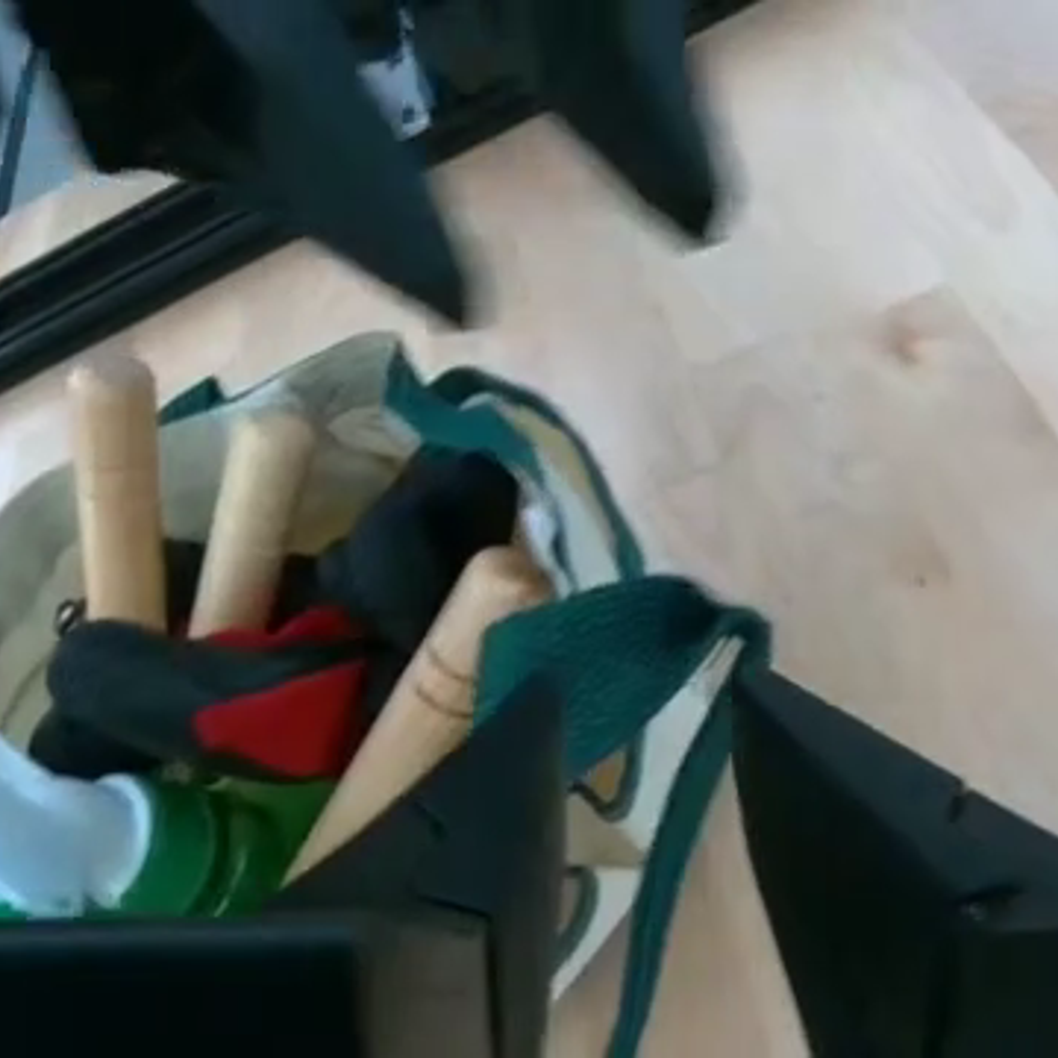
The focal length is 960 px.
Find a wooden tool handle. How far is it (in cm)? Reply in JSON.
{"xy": [271, 436], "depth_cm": 17.7}
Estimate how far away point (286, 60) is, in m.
0.109
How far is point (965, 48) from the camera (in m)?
0.375
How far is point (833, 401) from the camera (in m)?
0.317
